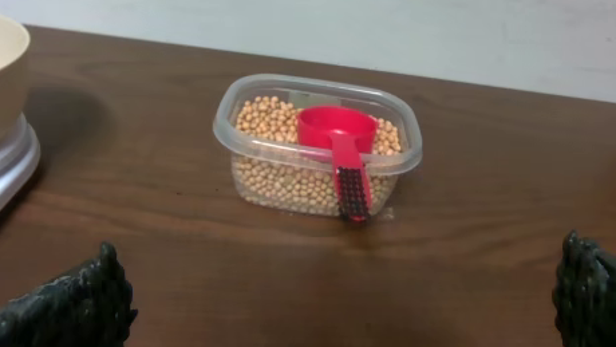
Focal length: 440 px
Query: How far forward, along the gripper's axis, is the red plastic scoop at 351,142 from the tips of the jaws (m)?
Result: 0.207m
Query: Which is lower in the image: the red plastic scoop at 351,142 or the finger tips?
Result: the finger tips
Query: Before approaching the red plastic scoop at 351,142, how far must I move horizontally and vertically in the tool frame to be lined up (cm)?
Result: 1.1cm right / 6.4cm down
